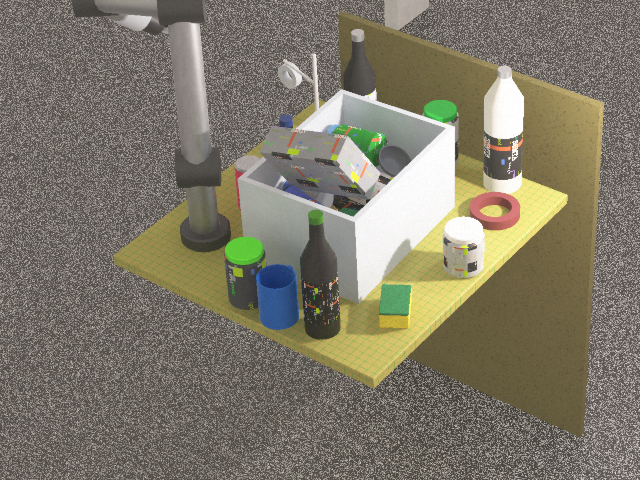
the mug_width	8 centimetres
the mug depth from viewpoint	364 centimetres
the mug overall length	14 centimetres
